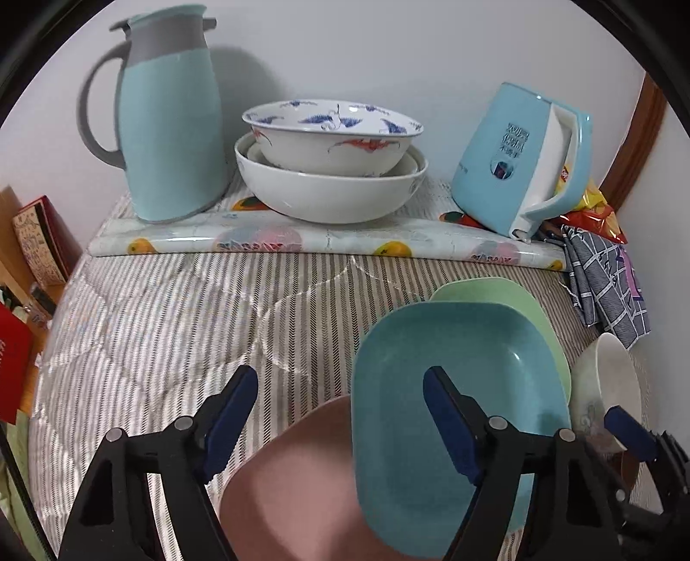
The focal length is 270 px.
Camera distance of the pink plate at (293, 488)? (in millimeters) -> 126 mm
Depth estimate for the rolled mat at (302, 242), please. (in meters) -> 0.224 m
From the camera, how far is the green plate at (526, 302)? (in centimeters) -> 21.0 cm
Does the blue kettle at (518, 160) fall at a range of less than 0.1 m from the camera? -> no
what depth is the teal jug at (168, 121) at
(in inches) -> 6.4 in
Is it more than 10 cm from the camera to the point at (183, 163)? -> yes
